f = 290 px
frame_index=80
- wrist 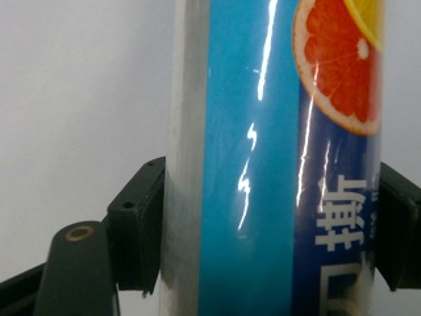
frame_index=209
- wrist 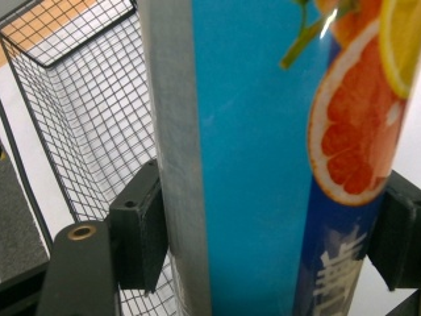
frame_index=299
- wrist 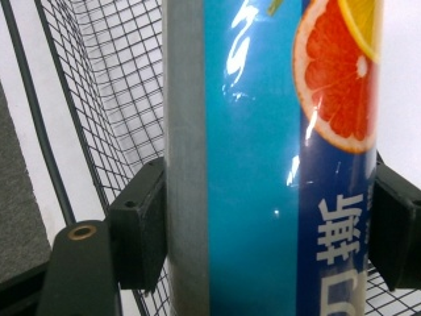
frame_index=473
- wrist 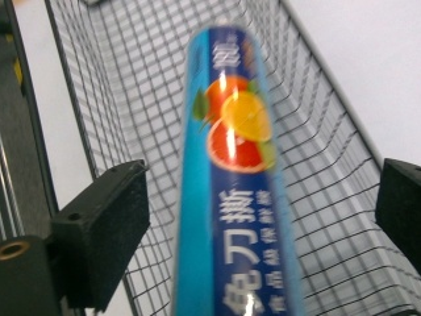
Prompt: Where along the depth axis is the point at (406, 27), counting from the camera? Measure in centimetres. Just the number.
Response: 21.7

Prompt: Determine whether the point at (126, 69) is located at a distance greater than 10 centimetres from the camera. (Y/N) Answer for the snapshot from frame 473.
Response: Y

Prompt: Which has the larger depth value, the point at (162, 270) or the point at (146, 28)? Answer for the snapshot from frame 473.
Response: point at (146, 28)

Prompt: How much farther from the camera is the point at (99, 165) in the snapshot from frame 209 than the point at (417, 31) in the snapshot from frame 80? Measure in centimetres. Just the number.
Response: 20.2

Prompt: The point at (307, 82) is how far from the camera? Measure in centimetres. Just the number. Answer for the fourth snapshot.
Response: 22.0

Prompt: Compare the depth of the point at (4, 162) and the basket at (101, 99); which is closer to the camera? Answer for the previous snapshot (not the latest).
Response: basket at (101, 99)

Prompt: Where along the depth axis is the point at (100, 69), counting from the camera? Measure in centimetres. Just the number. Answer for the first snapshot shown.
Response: 15.8

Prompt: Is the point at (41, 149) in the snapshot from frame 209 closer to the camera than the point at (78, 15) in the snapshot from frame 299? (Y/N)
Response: N

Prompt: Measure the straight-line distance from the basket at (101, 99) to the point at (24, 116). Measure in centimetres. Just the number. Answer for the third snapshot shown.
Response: 7.0

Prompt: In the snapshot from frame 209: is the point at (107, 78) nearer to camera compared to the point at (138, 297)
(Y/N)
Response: N

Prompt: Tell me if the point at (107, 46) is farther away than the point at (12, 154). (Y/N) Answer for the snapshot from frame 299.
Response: N

